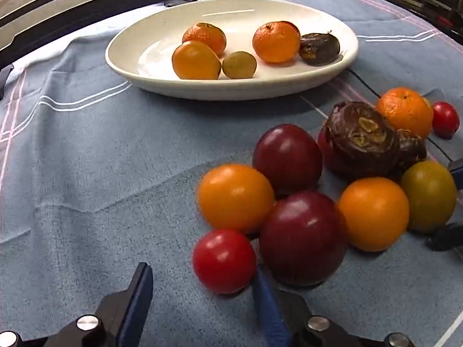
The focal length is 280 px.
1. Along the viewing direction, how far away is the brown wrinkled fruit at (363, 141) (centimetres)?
~10.9cm
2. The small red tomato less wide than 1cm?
no
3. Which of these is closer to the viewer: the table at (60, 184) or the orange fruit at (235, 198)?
the orange fruit
